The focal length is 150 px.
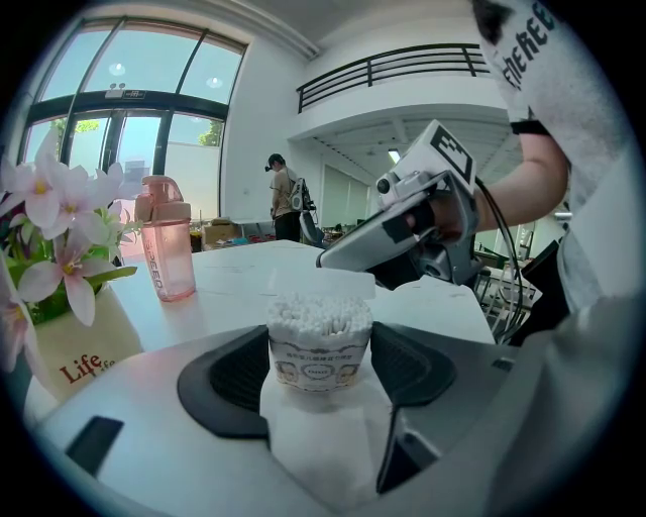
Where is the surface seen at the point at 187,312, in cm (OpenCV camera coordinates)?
(-19.2, 8.5, 17.1)

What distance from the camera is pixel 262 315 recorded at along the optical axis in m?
0.196

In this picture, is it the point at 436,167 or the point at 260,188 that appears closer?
the point at 436,167

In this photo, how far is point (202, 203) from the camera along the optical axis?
1.970m

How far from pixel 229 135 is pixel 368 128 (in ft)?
7.829

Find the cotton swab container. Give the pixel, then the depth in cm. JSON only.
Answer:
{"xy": [319, 349], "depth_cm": 8.4}

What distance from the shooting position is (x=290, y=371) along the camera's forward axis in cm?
9.5

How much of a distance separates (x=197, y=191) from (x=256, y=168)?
1030 mm

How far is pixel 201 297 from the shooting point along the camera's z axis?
0.212 meters

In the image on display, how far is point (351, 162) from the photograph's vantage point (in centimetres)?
421.1

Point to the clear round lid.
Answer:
[315,283]

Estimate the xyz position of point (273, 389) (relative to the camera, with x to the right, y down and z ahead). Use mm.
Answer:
(-41, 119, 104)

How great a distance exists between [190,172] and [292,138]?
1.918 metres

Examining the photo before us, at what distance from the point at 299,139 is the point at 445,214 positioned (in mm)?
3367

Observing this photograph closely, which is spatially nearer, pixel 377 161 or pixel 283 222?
pixel 283 222

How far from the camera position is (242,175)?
2.115 metres

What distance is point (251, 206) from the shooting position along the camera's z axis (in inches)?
93.57

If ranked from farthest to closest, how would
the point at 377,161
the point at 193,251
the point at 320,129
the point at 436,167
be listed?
the point at 377,161 → the point at 320,129 → the point at 193,251 → the point at 436,167

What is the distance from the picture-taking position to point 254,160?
218.8cm
